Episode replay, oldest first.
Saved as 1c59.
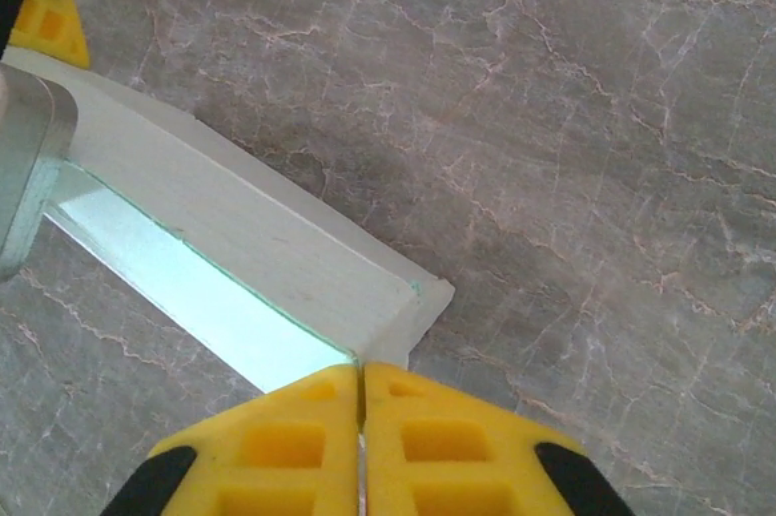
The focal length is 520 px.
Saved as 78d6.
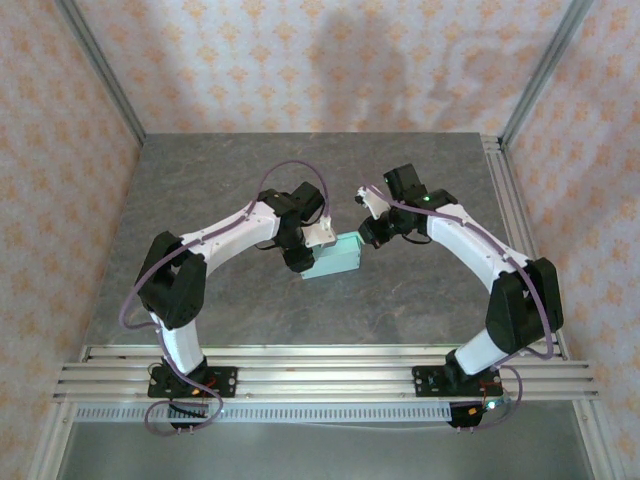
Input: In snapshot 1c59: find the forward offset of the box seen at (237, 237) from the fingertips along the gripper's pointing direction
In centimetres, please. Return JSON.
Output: {"value_cm": 2.9}
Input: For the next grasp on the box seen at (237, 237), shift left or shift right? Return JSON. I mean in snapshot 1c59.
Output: {"value": "left"}
